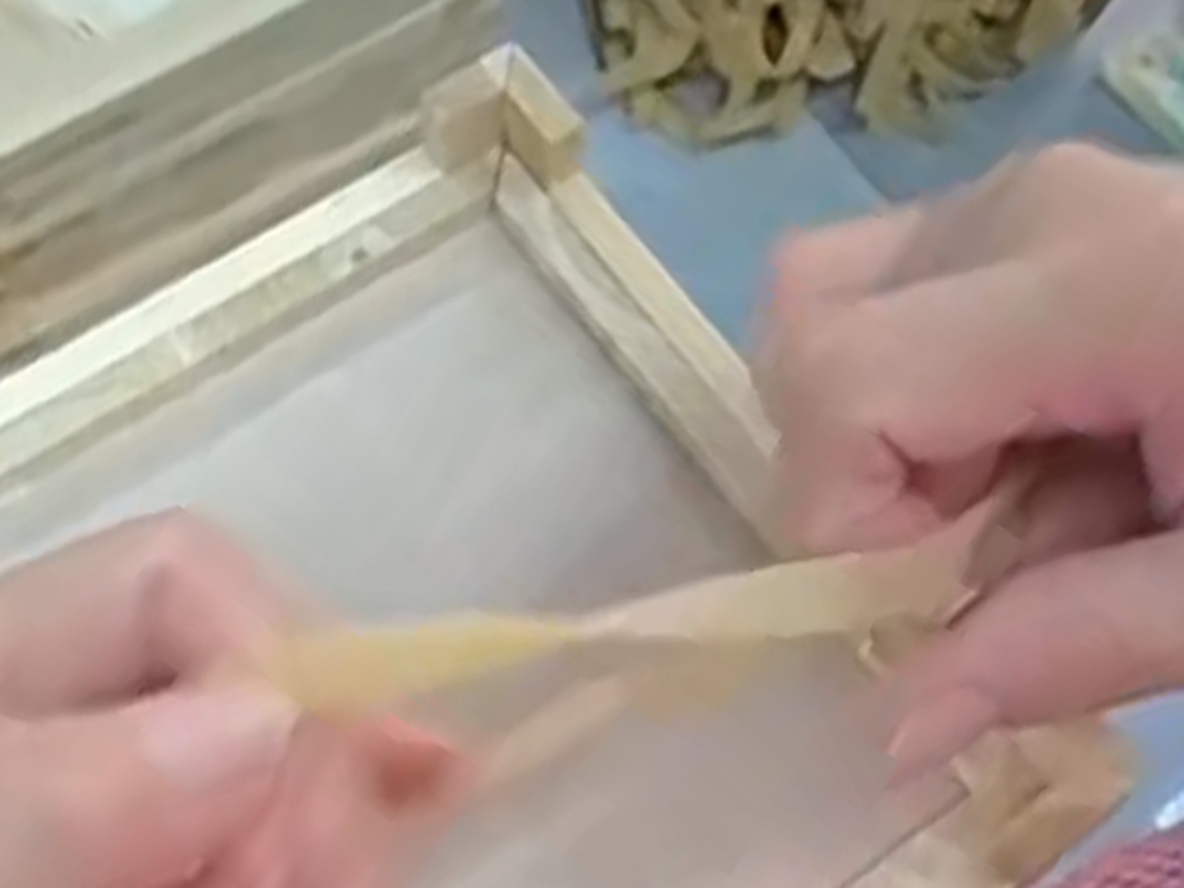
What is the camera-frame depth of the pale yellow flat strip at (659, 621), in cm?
21.4
